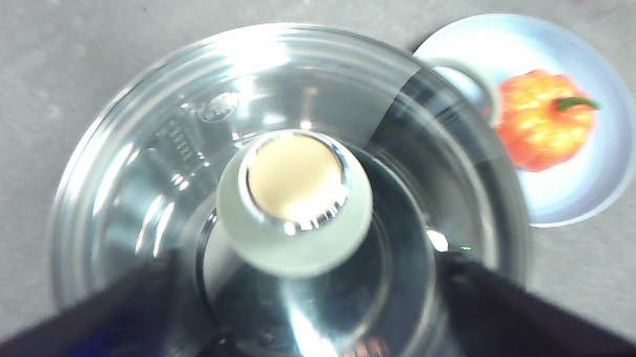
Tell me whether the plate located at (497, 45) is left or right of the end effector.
right
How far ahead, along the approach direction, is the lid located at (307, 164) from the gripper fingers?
7cm
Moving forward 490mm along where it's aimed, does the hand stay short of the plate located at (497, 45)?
no
